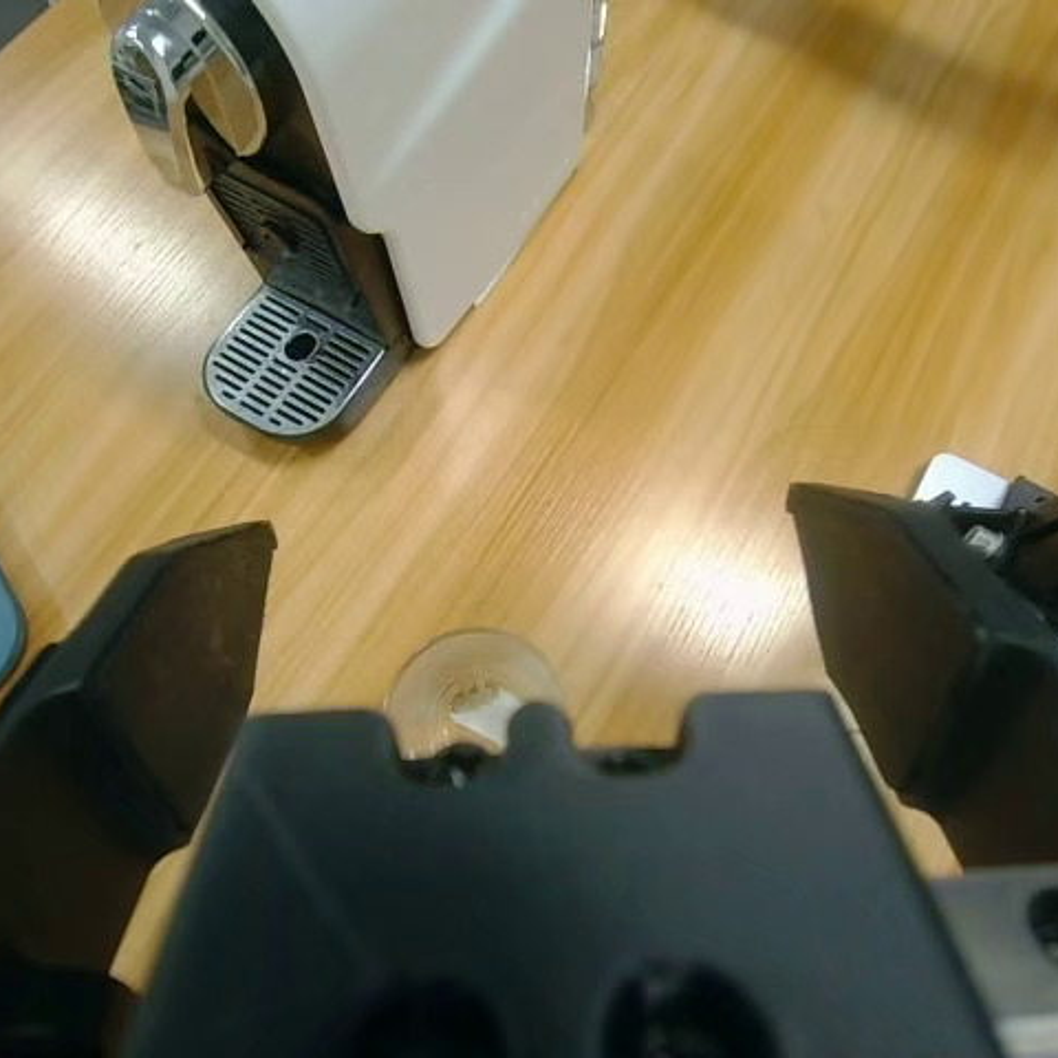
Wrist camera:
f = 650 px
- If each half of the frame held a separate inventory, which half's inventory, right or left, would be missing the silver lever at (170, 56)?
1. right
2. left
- 1
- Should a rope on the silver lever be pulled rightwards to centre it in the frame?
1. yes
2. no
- 1
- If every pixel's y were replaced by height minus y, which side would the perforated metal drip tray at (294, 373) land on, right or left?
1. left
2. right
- 1
